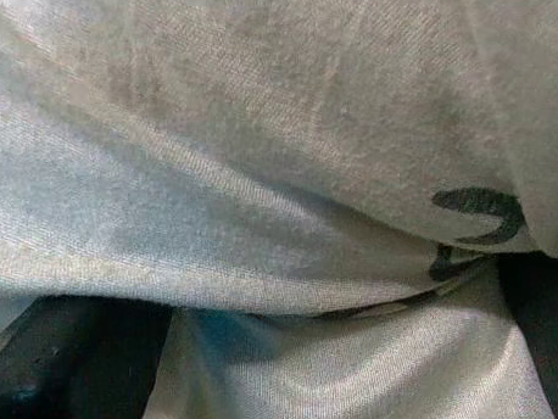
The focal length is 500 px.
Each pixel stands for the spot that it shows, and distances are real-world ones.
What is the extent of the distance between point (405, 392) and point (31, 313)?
0.207ft

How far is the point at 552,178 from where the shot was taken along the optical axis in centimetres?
6.1

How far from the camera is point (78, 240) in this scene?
6.7 cm

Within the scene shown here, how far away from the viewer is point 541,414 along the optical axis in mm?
84

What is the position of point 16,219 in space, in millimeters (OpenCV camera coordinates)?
(-34, 1, 67)

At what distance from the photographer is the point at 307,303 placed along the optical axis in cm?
7.8

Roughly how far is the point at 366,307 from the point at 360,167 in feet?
0.127

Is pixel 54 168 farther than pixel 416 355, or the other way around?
pixel 416 355

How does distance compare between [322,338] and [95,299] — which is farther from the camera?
[322,338]

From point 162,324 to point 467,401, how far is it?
0.187 feet

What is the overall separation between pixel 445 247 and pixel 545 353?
0.027 m

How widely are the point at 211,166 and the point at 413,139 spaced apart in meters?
0.025

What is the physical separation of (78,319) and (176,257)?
14 millimetres

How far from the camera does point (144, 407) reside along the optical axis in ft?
0.263

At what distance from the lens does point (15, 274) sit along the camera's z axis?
6.6 cm

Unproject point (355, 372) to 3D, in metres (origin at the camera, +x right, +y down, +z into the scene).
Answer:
(0.014, 0.030, 0.091)

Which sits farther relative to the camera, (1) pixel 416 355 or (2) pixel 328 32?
(1) pixel 416 355

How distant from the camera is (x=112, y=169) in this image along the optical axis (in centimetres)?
6.4

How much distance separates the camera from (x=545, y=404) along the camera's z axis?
8.4cm

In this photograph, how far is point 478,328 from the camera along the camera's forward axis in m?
0.092

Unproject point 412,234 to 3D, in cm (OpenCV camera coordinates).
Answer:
(2.0, 0.4, 7.4)
